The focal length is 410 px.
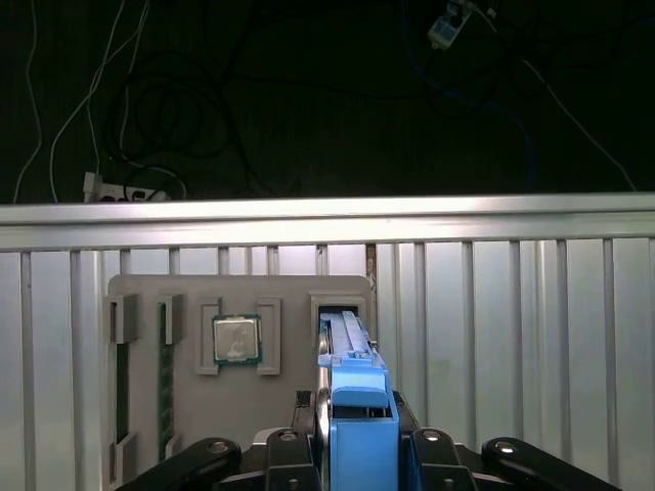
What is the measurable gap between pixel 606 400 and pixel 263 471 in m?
0.350

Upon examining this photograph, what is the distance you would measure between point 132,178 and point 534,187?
116.9 cm

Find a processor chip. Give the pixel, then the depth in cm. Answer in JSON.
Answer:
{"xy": [236, 341], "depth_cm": 30.7}

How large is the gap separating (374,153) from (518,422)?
0.935 metres

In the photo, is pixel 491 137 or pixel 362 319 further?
pixel 491 137

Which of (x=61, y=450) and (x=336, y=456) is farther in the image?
(x=61, y=450)

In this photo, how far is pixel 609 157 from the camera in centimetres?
119.6

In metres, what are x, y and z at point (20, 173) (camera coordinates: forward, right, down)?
(1.145, -0.877, -0.222)

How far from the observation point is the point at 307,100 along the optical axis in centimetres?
115.9

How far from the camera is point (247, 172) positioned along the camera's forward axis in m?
1.154

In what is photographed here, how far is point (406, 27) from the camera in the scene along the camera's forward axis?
1.165 m

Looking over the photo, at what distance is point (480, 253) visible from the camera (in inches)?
13.14

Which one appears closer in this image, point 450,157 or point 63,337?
point 63,337

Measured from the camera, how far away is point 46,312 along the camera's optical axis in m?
0.323

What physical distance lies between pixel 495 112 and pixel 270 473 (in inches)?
50.61

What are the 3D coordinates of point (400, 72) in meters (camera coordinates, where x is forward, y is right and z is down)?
(1.167, 0.212, -0.519)

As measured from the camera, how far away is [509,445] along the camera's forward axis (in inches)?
4.26

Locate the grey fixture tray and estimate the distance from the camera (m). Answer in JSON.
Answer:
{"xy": [195, 410], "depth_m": 0.318}

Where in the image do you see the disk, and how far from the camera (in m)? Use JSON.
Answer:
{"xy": [360, 441], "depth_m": 0.124}

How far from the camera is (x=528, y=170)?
1.186m
